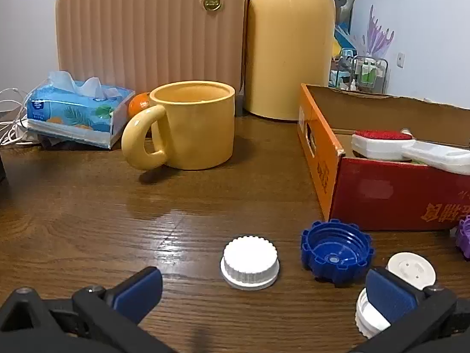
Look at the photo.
1. Horizontally in the image, is the white lid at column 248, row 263 on the left or the right of the tissue pack?
Right.
2. The tissue pack stays put while the white lid is moved to it. Is that move closer to the camera or farther from the camera?
Farther.
3. To put the tissue pack at the white lid, which way in the frame must it move? Answer with up or down.
Down.
4. Robot gripper fingers open to 5.3 cm: is the white lid narrow enough to fit between them? Answer yes or no.
Yes.
